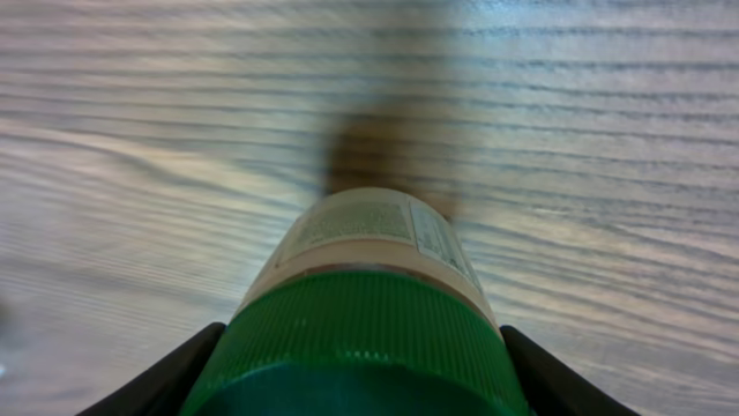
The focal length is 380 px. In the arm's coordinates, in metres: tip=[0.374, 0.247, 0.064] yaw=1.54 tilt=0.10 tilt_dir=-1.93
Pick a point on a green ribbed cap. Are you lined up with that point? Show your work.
Green ribbed cap: pixel (363, 319)
Spot straight below the gripper: (382, 224)
Offset right in the picture ≈ 0.002 m
Offset up in the picture ≈ 0.026 m (as if seen from straight overhead; perspective puts the point's pixel below the landing spot)
Picture right, in the arm's axes = (cos(yaw), sin(yaw)) = (cos(1.54), sin(1.54)) = (0.031, 1.000)
Picture up, in the arm's axes = (-sin(yaw), cos(yaw)) = (-1.000, 0.031)
Move = offset right × picture right + offset up × picture up = 0.002 × (0.031, 1.000) + 0.026 × (-1.000, 0.031) = (-0.026, 0.003) m
Target = tip + move = (0.374, 0.247) + (-0.026, 0.003) = (0.348, 0.250) m
Distance to move = √((-0.026)² + 0.003²) = 0.026 m
Lined up (within 0.02 m)? 0.026 ≥ 0.02, so no
